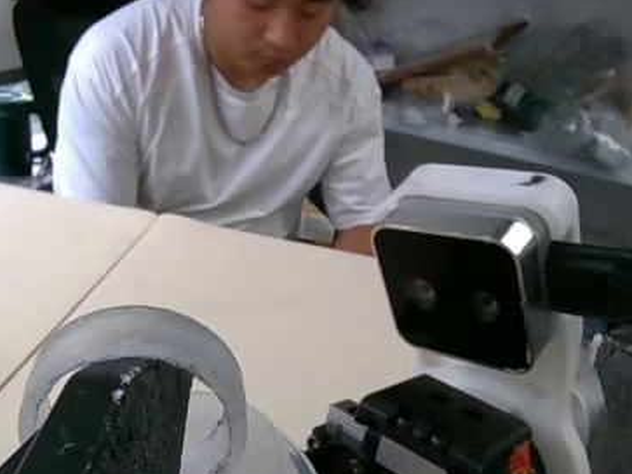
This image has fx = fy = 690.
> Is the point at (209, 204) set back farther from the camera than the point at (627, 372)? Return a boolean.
True
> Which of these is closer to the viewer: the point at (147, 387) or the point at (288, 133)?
The point at (147, 387).
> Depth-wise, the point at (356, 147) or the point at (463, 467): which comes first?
The point at (463, 467).
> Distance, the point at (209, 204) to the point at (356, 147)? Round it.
Around 24 cm.
